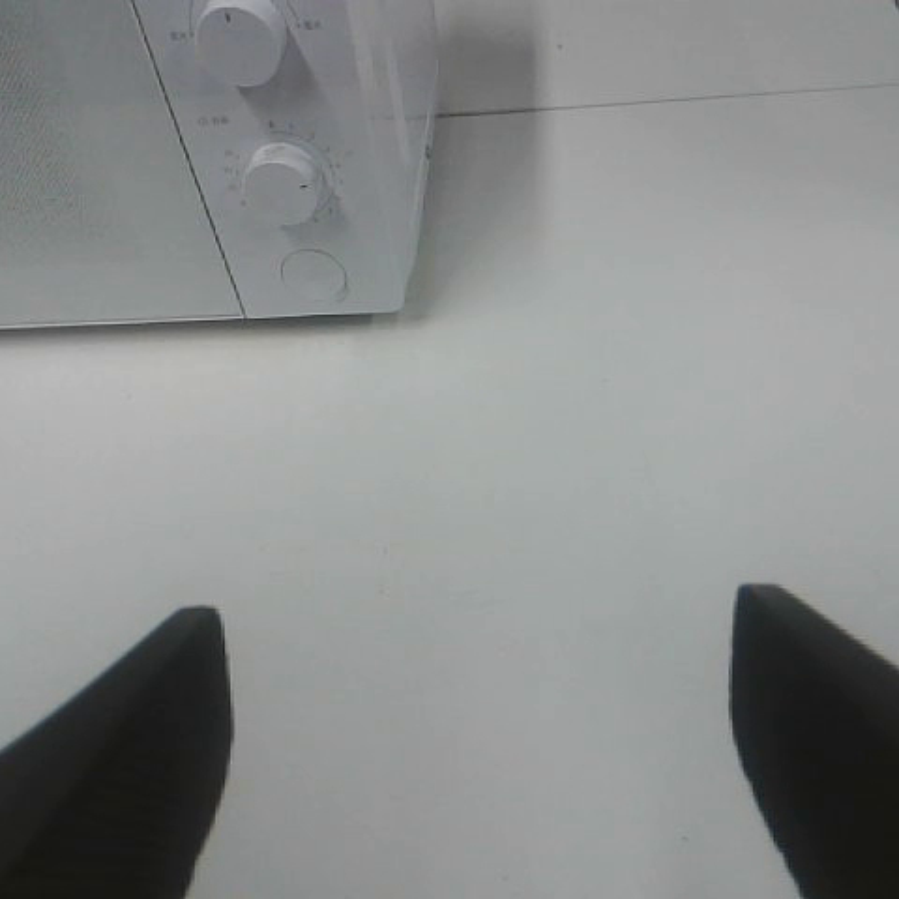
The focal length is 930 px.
To move the microwave at (x=83, y=160) toward the middle of the image, do I slide it left or right?
a) left
b) right
Answer: b
Suppose the right side of the image were blacked out. Would the part of the microwave at (x=83, y=160) be hidden?
a) no
b) yes
Answer: a
